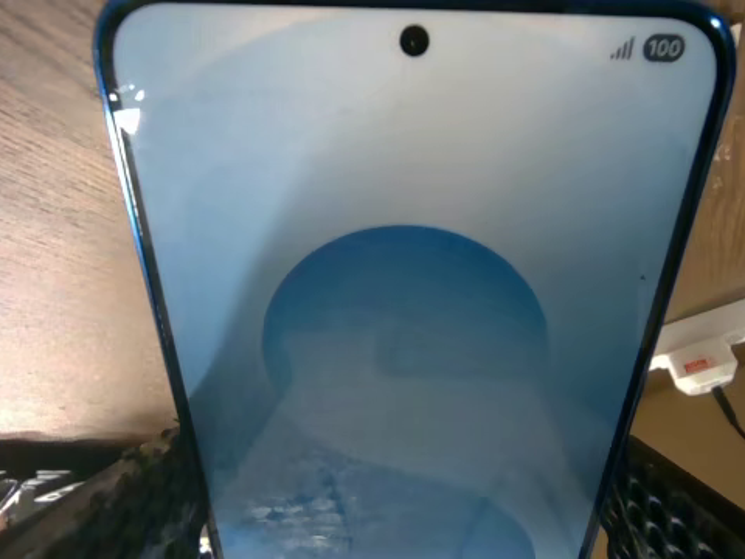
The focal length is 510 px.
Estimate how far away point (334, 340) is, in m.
0.076
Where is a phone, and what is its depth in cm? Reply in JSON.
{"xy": [415, 165], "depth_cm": 6.4}
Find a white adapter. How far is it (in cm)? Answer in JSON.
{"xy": [697, 339], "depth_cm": 43.6}
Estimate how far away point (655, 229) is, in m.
0.067
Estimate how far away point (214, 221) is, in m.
0.068
